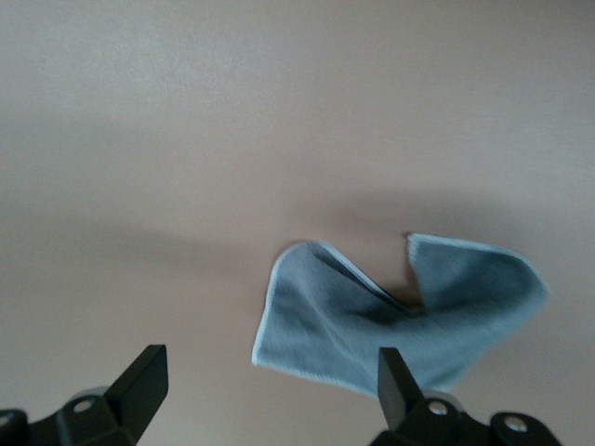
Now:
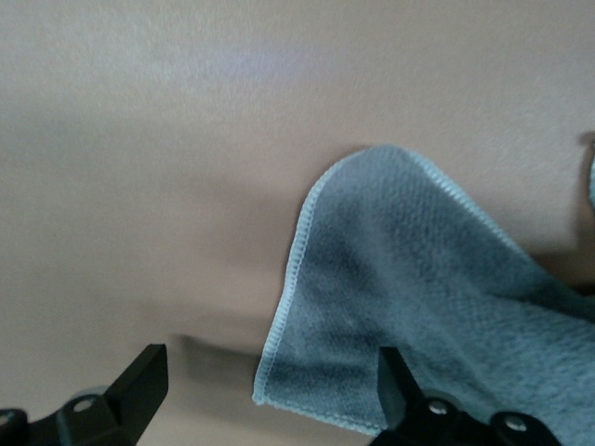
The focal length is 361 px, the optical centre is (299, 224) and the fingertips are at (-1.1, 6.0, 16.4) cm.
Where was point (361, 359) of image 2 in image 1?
[304, 340]
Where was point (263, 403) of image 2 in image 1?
[257, 364]
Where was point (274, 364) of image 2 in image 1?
[262, 345]
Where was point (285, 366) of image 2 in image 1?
[267, 345]
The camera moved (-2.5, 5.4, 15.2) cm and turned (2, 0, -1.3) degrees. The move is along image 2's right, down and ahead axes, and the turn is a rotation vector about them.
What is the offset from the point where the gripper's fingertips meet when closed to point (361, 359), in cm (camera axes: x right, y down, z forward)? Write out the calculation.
Match in image 1: (304, 340)
Lens distortion: small
Without the rotation = (304, 340) rotated by (-2, 0, 1.3) degrees = (301, 354)
Shift in x = 301 - 361 = -60 px
Pixels from centre = 301 - 299 = 2 px
Depth = (focal length · move right - pixels from centre · move ahead) / shift = (361 · (-2.5) - 2 · 15.2) / (-60) = (-902.5 - 30.4) / (-60) = -932.9 / (-60) = 15.5 cm
Right of the camera = (x - centre x) · depth / focal length = (361 - 299) · 15.5 / 361 = 2.7 cm
Down from the camera = (y - centre y) · depth / focal length = (359 - 224) · 15.5 / 361 = 5.8 cm
From the fingertips = (right, down, depth) - fingertips = (2.7, 5.8, 15.5) - (-1.1, 6.0, 16.4) = (3.8, -0.2, -0.9) cm
Between the fingers? maybe
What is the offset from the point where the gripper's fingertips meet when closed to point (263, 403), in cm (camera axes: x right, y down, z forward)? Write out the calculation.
Match in image 1: (257, 364)
Lens distortion: small
Without the rotation = (257, 364) rotated by (-2, 0, 1.3) degrees = (253, 378)
Shift in y = 378 - 403 = -25 px
Pixels from centre = 378 - 224 = 154 px
Depth = (focal length · move down - pixels from centre · move ahead) / shift = (361 · 5.4 - 154 · 15.2) / (-25) = (1949.4 - 2340.8) / (-25) = -391.4 / (-25) = 15.7 cm
Right of the camera = (x - centre x) · depth / focal length = (263 - 299) · 15.7 / 361 = -1.6 cm
Down from the camera = (y - centre y) · depth / focal length = (403 - 224) · 15.7 / 361 = 7.8 cm
From the fingertips = (right, down, depth) - fingertips = (-1.6, 7.8, 15.7) - (-1.1, 6.0, 16.4) = (-0.5, 1.8, -0.7) cm
Between the fingers? maybe
